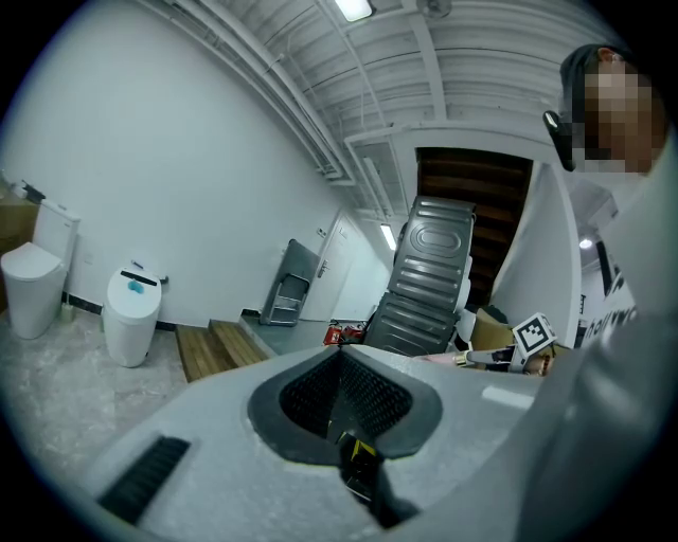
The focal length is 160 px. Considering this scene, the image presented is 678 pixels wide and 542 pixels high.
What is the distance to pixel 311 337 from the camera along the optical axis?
210.5cm

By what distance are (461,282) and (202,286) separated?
7.174ft

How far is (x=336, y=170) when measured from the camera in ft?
6.98

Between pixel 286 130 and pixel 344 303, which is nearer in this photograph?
pixel 286 130

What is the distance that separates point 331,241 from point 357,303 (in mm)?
2168

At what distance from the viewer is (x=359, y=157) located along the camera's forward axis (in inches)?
69.88

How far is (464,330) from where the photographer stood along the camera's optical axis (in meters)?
1.22

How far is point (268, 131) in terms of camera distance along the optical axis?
4.628ft

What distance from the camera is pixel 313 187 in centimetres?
218.8

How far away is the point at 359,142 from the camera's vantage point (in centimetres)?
161.1

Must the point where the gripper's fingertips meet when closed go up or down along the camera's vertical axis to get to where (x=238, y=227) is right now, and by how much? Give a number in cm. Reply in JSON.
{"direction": "up", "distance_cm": 48.4}

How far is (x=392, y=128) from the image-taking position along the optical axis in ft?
3.95

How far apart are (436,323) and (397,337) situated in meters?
0.27

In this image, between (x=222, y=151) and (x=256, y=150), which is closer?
(x=222, y=151)

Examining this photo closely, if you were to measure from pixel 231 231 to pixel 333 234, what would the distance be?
169.7 centimetres

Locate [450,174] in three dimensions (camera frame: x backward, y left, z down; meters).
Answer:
(-1.474, -1.294, -1.087)

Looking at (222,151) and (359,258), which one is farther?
(359,258)

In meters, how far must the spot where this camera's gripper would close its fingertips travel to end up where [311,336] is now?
2.27

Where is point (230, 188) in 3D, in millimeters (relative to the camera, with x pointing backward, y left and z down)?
(-1320, 1079, -786)

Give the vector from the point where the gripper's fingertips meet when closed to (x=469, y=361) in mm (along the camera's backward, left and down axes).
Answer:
(-167, -295, 165)

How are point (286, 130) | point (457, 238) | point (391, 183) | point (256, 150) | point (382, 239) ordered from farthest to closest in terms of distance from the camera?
point (382, 239)
point (391, 183)
point (286, 130)
point (256, 150)
point (457, 238)

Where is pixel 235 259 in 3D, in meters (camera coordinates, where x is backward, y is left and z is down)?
(-1.556, 1.115, -0.085)

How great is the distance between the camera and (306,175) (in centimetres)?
203.8

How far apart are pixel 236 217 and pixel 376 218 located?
2530 mm

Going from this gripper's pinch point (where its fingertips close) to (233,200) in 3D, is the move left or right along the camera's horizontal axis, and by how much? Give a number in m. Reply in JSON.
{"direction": "left", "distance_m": 1.074}

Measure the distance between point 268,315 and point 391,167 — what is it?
101.02 inches

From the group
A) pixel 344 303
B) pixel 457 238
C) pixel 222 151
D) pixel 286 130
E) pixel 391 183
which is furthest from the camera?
pixel 344 303
